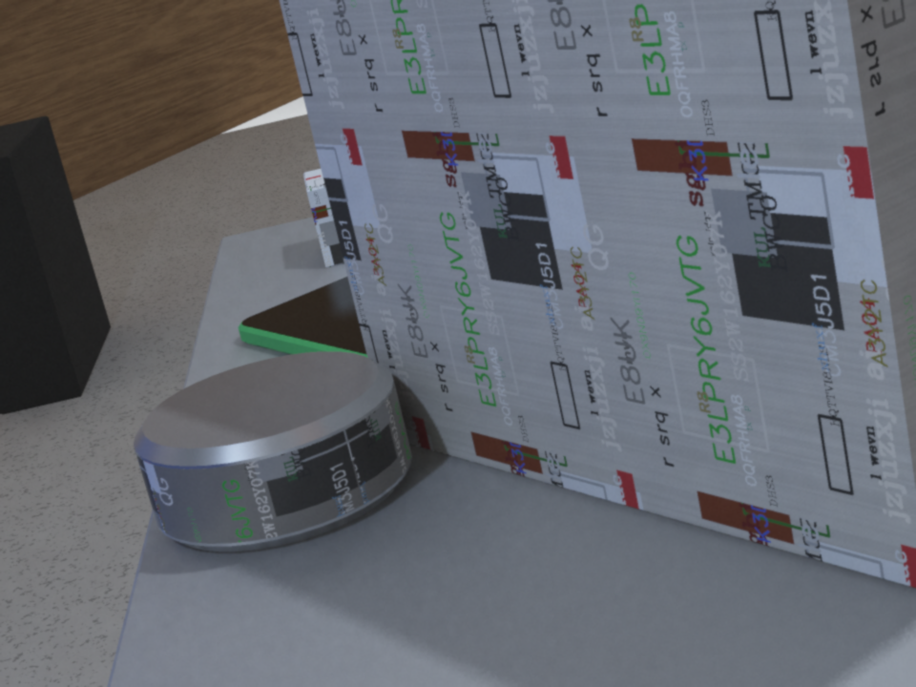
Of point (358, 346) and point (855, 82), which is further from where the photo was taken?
point (358, 346)

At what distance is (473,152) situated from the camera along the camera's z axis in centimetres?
47.1

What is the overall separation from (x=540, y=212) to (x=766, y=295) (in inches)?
3.17

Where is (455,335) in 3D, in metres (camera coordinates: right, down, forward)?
(-0.001, -0.003, 0.512)

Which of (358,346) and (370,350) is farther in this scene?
(358,346)

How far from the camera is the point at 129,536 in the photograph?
223.1cm

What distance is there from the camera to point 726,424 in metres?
0.429

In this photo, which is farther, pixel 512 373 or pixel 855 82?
pixel 512 373

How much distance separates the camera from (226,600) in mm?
475

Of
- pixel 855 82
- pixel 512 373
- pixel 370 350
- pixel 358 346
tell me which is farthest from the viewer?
pixel 358 346

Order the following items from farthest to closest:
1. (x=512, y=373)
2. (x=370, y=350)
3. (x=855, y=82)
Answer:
(x=370, y=350) → (x=512, y=373) → (x=855, y=82)

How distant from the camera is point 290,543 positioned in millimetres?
503

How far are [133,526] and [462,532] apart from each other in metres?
1.844

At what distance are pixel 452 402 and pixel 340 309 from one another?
0.597 ft

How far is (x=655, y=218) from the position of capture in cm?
42.1

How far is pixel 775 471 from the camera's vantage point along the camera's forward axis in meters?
0.421

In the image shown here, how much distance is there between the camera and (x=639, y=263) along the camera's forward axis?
1.419 feet

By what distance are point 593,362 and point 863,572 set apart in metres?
0.097

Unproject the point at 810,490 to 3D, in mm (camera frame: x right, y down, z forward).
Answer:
(88, 37, 414)

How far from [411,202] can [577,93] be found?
9.2 centimetres

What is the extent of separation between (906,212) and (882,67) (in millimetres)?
34

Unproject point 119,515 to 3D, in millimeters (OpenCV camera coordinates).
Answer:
(-472, 240, 2310)

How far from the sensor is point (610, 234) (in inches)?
17.23
